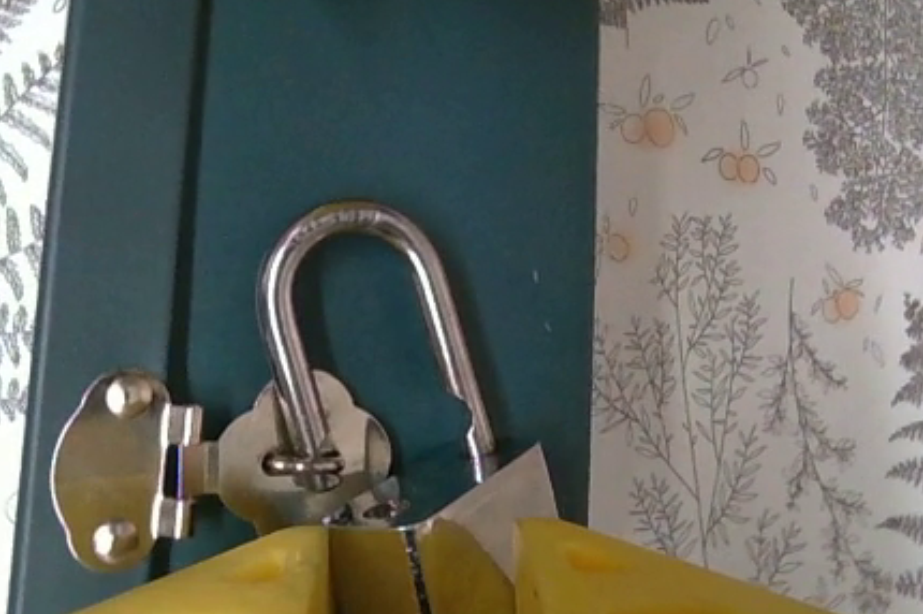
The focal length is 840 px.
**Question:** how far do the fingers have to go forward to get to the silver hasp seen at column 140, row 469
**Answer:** Around 0.8 cm to go.

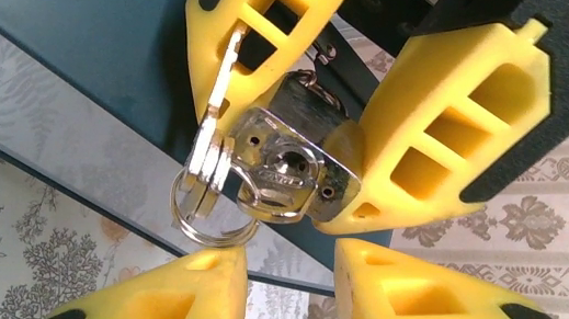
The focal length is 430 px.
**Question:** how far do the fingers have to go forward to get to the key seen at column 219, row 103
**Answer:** Around 0.9 cm to go.

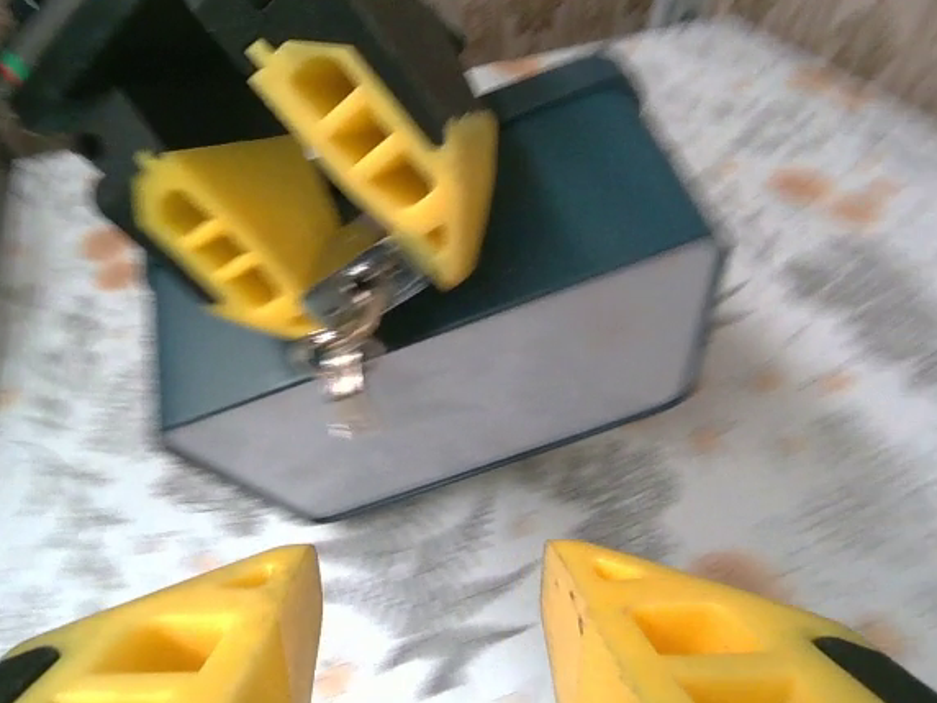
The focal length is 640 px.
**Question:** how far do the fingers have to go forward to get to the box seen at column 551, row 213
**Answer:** Around 10.1 cm to go.

